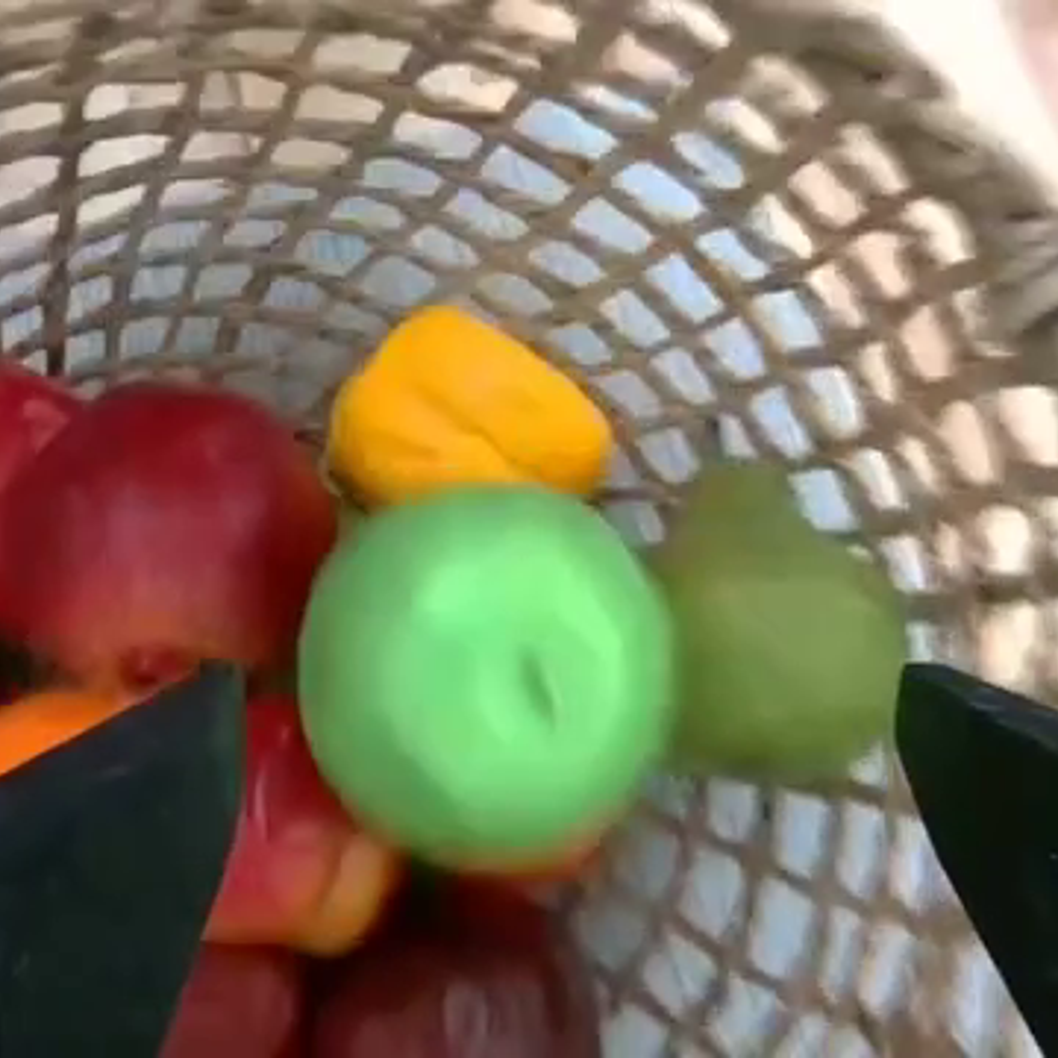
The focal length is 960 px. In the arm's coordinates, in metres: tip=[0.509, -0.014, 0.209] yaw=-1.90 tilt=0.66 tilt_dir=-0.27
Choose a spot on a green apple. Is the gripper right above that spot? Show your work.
Green apple: at (483, 677)
Spot straight below the gripper: (572, 750)
Error right in the image ≈ -0.017 m
Error up in the image ≈ 0.013 m
Image right, in the arm's axes = (cos(yaw), sin(yaw)) = (cos(-1.90), sin(-1.90)) = (-0.323, -0.946)
Image up, in the arm's axes = (-sin(yaw), cos(yaw)) = (0.946, -0.323)
Move = error right * image right + error up * image up = -0.017 * (-0.323, -0.946) + 0.013 * (0.946, -0.323) = (0.018, 0.012) m
Goal = tip + move = (0.509, -0.014) + (0.018, 0.012) = (0.527, -0.002) m
Length of the move = sqrt(0.018^2 + 0.012^2) = 0.022 m
Lined up (within 0.02 m)? 0.022 >= 0.02, so no
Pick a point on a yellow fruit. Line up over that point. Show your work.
Yellow fruit: at (459, 409)
Spot straight below the gripper: (572, 750)
Error right in the image ≈ -0.026 m
Error up in the image ≈ 0.088 m
Image right, in the arm's axes = (cos(yaw), sin(yaw)) = (cos(-1.90), sin(-1.90)) = (-0.323, -0.946)
Image up, in the arm's axes = (-sin(yaw), cos(yaw)) = (0.946, -0.323)
Move = error right * image right + error up * image up = -0.026 * (-0.323, -0.946) + 0.088 * (0.946, -0.323) = (0.092, -0.004) m
Goal = tip + move = (0.509, -0.014) + (0.092, -0.004) = (0.601, -0.018) m
Length of the move = sqrt(0.092^2 + (-0.004)^2) = 0.092 m
Lined up already (within 0.02 m)? 0.092 >= 0.02, so no
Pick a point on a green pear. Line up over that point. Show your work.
Green pear: at (777, 636)
Spot straight below the gripper: (572, 750)
Error right in the image ≈ 0.045 m
Error up in the image ≈ 0.026 m
Image right, in the arm's axes = (cos(yaw), sin(yaw)) = (cos(-1.90), sin(-1.90)) = (-0.323, -0.946)
Image up, in the arm's axes = (-sin(yaw), cos(yaw)) = (0.946, -0.323)
Move = error right * image right + error up * image up = 0.045 * (-0.323, -0.946) + 0.026 * (0.946, -0.323) = (0.010, -0.051) m
Goal = tip + move = (0.509, -0.014) + (0.010, -0.051) = (0.519, -0.065) m
Length of the move = sqrt(0.010^2 + (-0.051)^2) = 0.052 m
Lined up already (within 0.02 m)? 0.052 >= 0.02, so no
